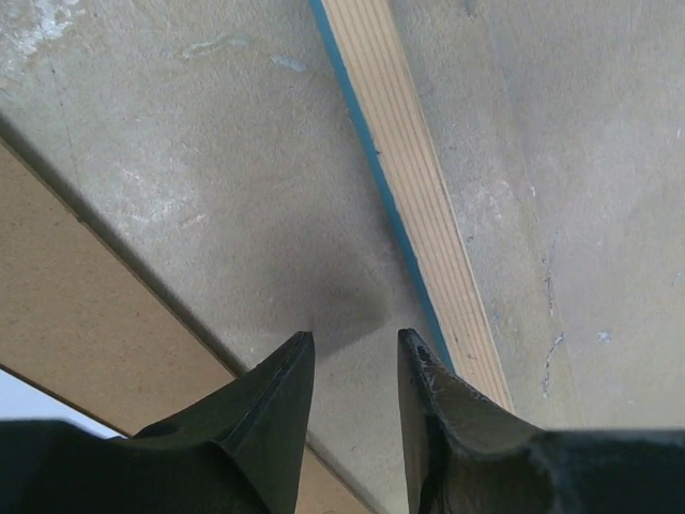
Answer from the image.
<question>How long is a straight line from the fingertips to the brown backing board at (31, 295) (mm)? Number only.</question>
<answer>94</answer>
